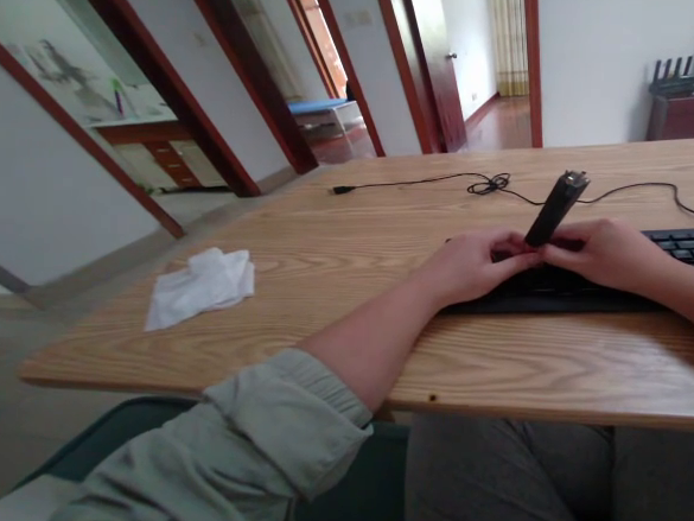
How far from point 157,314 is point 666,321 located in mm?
526

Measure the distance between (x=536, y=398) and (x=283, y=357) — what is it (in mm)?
179

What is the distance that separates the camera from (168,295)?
1.763ft

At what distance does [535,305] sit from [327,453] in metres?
0.212

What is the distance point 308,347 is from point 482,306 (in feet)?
0.512

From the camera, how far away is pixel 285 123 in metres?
3.024

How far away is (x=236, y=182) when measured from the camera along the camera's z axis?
3.081 metres

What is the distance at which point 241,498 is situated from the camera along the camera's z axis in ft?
0.722

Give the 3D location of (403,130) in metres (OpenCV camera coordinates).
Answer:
(0.387, -1.189, 2.564)

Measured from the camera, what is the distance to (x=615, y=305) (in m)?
0.269

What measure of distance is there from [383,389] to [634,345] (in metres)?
0.200

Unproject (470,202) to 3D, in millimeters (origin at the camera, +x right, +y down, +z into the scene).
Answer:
(189, -122, 550)

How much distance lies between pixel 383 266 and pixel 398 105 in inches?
96.27

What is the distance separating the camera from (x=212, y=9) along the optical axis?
252.2 centimetres

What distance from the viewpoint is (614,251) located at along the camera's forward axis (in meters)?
0.246

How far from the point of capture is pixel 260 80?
10.083ft

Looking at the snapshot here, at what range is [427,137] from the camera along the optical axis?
2.612m

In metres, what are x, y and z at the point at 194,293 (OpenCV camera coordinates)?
(-0.161, 0.050, 0.519)
